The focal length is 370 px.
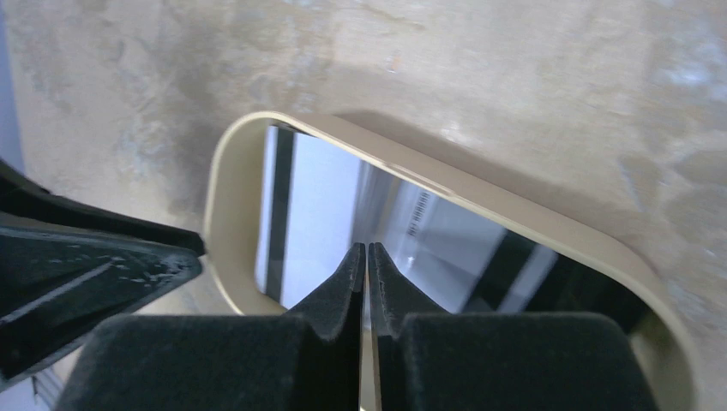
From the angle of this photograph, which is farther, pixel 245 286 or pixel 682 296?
pixel 245 286

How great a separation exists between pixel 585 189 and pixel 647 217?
21 mm

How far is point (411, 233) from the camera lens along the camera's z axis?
159 millimetres

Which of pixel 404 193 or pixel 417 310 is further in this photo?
pixel 404 193

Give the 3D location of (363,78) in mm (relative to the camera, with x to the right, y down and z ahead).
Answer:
(-3, -61, 170)

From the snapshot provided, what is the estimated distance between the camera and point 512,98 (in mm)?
140

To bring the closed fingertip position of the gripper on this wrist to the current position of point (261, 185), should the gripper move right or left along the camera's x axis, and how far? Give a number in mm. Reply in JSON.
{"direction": "left", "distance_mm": 54}

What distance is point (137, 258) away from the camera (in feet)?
0.533

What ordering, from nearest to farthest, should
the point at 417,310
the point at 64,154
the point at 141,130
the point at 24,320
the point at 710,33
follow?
the point at 417,310, the point at 710,33, the point at 24,320, the point at 141,130, the point at 64,154

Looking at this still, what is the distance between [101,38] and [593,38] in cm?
32.1

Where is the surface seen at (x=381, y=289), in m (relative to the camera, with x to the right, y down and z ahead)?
(0.003, 0.020, 0.094)

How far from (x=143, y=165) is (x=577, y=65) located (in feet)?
0.943

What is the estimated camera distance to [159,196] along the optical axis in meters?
0.277

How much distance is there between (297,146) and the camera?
0.158 m

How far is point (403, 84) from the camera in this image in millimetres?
161

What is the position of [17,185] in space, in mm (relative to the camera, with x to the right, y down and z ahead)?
(-168, -13, 175)

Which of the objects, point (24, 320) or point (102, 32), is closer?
point (24, 320)

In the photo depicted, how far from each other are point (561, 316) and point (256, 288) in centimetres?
18.1

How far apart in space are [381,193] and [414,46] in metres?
0.063

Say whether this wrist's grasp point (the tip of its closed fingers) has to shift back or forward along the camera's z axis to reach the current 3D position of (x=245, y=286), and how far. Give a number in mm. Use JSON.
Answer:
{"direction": "forward", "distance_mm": 45}

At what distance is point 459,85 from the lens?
149mm

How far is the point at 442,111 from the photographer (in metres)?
0.154

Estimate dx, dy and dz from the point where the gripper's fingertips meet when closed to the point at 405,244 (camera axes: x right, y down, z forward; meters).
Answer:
(0.017, -0.001, 0.012)

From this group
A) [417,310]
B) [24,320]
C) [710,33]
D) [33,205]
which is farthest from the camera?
[33,205]

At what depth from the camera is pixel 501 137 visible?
0.145 m

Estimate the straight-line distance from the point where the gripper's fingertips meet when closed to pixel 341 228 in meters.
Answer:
0.016

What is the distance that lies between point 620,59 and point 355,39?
104 millimetres
